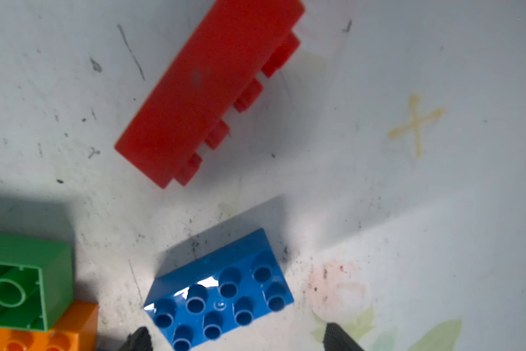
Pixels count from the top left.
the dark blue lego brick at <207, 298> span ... 0.06 m
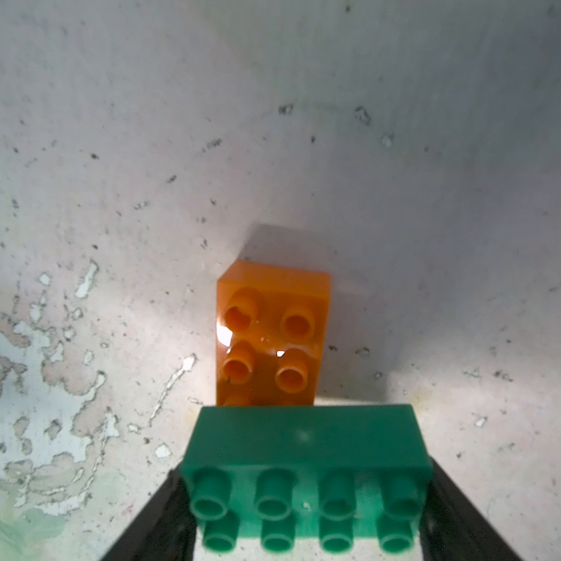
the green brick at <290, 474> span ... 0.06 m
